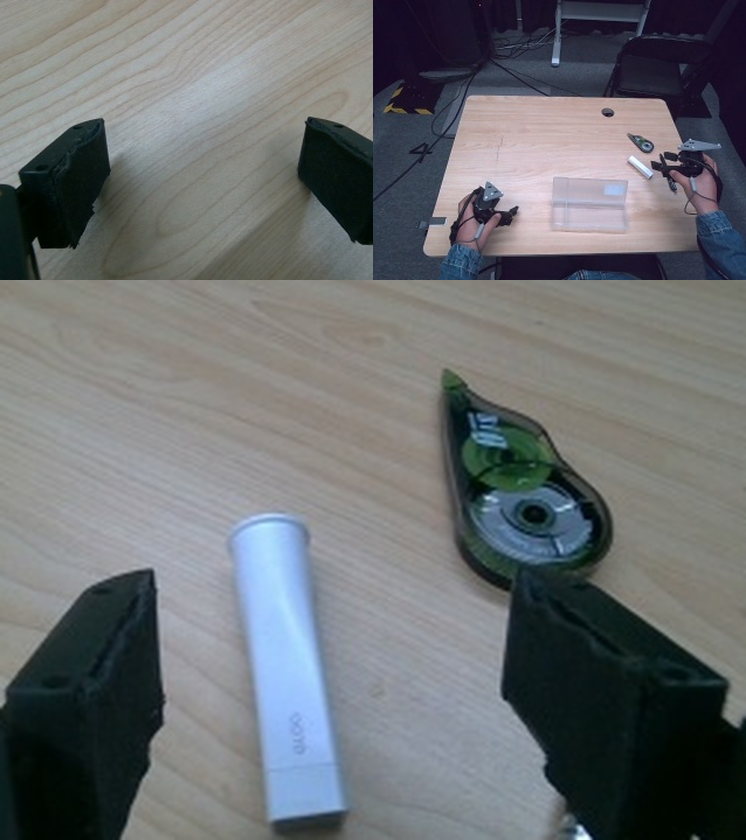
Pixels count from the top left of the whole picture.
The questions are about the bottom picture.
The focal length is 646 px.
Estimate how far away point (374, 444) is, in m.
0.249
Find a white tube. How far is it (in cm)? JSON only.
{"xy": [288, 669], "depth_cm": 17.3}
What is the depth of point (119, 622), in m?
0.085
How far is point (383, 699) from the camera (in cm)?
19.0
